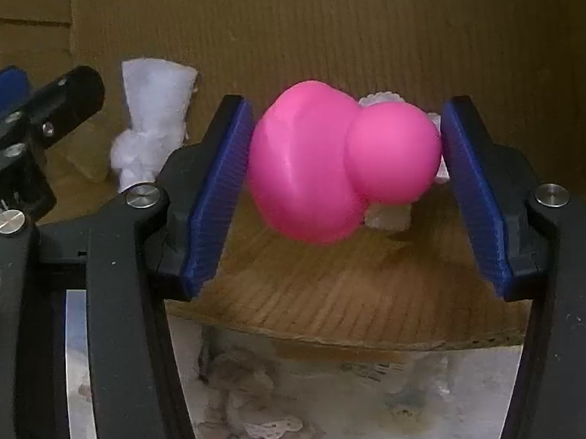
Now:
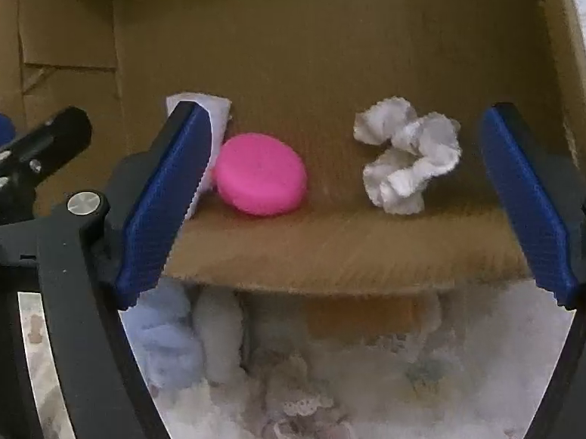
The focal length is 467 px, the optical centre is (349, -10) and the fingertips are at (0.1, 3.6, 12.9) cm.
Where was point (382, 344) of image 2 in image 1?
[360, 370]
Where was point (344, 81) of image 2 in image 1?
[329, 54]
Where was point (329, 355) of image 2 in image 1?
[298, 377]
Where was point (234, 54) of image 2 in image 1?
[203, 16]
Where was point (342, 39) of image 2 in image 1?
[331, 3]
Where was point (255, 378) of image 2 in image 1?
[214, 388]
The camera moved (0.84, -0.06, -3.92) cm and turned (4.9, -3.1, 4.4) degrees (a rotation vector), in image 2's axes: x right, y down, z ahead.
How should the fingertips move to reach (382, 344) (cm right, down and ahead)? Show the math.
Same point in image 1: (360, 370)
Lens distortion: too large to triangulate
Estimated depth ≈ 15.7 cm
Right of the camera ≈ 1.4 cm
Down from the camera ≈ 15.1 cm
From the fingertips = (right, down, depth) - fingertips = (1.4, 15.1, 15.7) - (0.1, 3.6, 12.9) = (1.3, 11.5, 2.8) cm
If I closed now, would that point be between the fingertips? no
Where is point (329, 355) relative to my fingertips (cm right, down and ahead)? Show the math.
Same point in image 1: (298, 377)
Lens distortion: too large to triangulate
Estimated depth ≈ 17.3 cm
Right of the camera ≈ -1.0 cm
Down from the camera ≈ 17.5 cm
From the fingertips = (right, down, depth) - fingertips = (-1.0, 17.5, 17.3) - (0.1, 3.6, 12.9) = (-1.1, 13.9, 4.4) cm
If I closed now, would that point be between the fingertips? no
